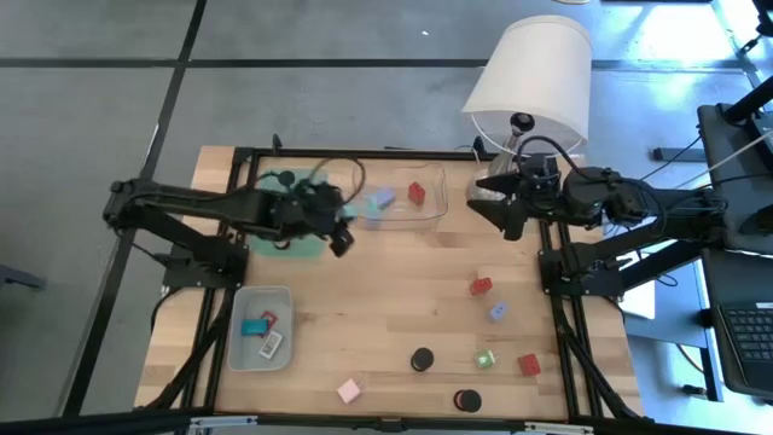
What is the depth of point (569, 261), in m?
0.92
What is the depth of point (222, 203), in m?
0.66
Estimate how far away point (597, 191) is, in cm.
55.4
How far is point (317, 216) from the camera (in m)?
0.66
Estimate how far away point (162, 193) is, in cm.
65.3
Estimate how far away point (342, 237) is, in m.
0.77
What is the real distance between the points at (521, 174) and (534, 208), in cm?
9.6
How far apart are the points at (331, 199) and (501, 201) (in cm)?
31.5
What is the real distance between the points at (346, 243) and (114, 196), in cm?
42.7
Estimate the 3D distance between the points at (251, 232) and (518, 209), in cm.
44.9
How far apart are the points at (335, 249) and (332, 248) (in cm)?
0.7
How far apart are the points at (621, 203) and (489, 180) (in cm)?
22.1
